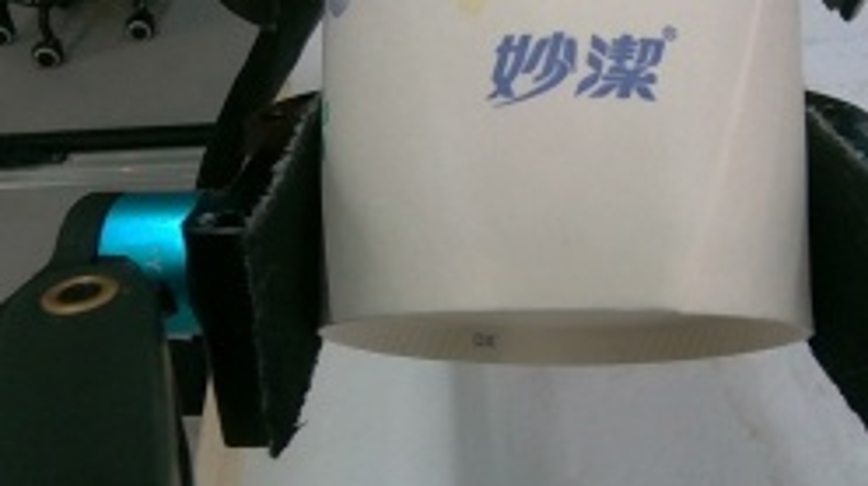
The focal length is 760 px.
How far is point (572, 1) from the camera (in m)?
0.078
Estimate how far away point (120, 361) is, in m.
0.062
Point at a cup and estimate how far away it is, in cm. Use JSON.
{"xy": [565, 89], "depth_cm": 7.7}
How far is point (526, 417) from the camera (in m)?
0.219
